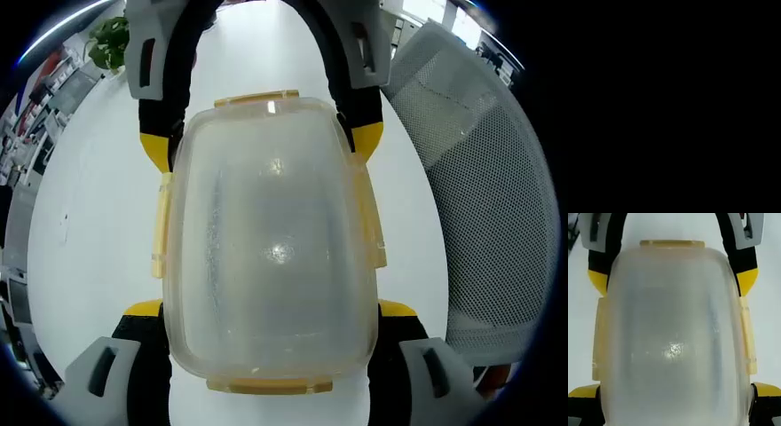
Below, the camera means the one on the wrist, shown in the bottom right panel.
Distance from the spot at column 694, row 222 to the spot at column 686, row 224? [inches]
approximately 0.8 in
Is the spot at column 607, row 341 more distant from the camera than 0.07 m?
yep
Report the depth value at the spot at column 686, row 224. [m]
approximately 0.242 m
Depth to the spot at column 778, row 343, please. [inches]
approximately 7.1 in
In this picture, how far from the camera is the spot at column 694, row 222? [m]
approximately 0.246 m
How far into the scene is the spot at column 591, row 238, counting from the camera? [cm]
approximately 8.4 cm
